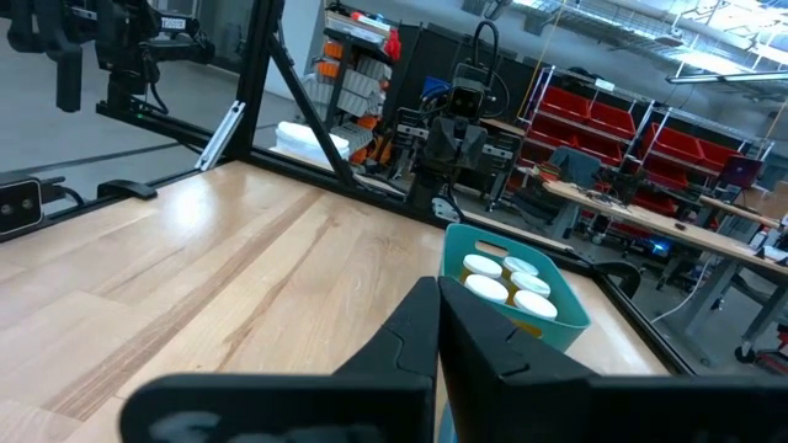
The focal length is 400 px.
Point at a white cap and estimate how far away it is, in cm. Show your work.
Location: (490, 287)
Edge pixels: (466, 278), (506, 298)
Span in the image = sqrt((506 - 466)**2 + (298 - 278)**2) = 45 px
Actual span ~ 4.4 cm
Distance = focal length * actual span / span in the image = 400 * 4.4 / 45 = 39.1 cm
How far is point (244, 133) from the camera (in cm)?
74.0
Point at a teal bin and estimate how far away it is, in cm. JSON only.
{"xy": [559, 331], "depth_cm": 35.9}
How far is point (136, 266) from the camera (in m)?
0.371
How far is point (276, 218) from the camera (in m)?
0.569
